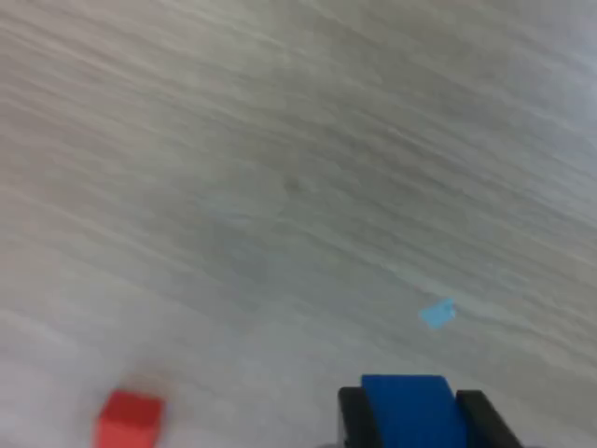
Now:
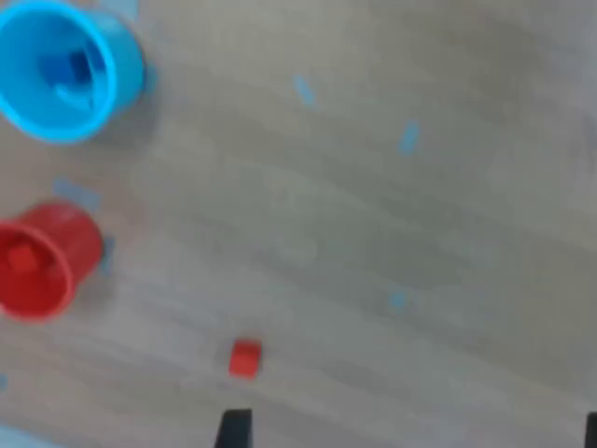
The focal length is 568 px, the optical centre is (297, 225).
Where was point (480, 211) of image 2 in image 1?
out of view
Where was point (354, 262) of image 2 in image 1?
[357, 229]
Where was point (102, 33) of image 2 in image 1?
out of view
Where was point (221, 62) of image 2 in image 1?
out of view
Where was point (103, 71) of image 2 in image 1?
out of view
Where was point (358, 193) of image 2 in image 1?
[379, 71]
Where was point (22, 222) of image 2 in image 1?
out of view
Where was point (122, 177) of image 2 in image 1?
out of view
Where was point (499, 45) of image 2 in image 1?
out of view
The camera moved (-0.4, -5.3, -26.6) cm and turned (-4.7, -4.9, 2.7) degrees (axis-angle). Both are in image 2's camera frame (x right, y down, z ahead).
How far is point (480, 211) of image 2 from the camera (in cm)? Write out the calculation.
In image 1: out of view, so can't triangulate
Depth by eye ~ 47.4 cm
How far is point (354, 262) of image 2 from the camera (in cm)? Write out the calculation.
In image 1: (357, 229)
Lens distortion: small
Without the rotation = (357, 229) rotated by (4.7, 4.9, -2.7) degrees = (406, 178)
Parallax in y = 178 - 262 = -84 px
Pixels from centre = 178 - 225 = -47 px
Depth = (focal length * move down - pixels from centre * move ahead) / parallax = (568 * (-5.3) - (-47) * (-26.6)) / (-84) = (-3010.4 - 1250.2) / (-84) = -4260.6 / (-84) = 50.7 cm
